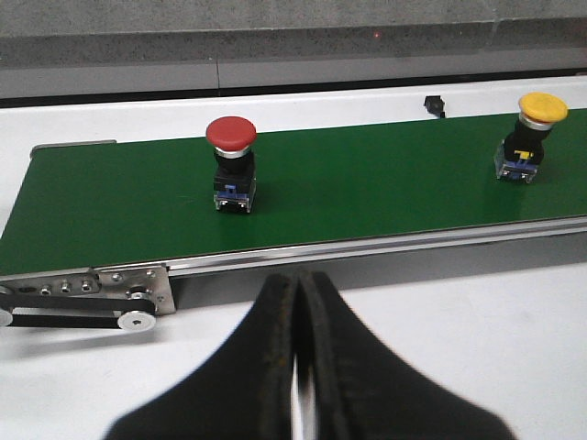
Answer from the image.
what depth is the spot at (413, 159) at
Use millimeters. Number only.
434

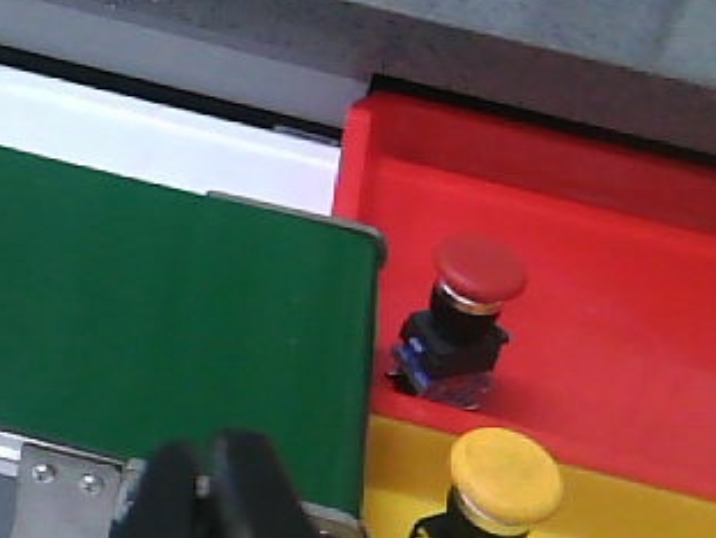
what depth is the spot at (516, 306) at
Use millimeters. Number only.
580

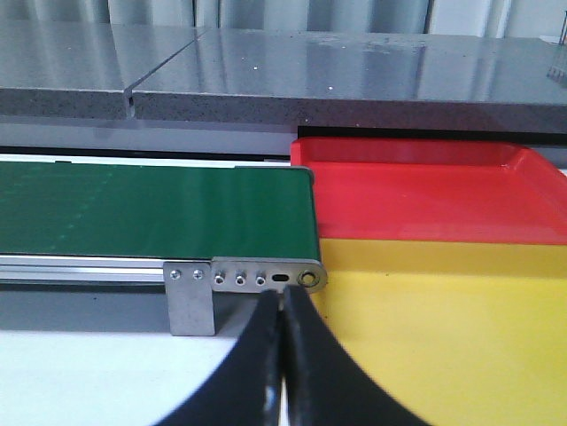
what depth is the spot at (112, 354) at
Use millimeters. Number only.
317

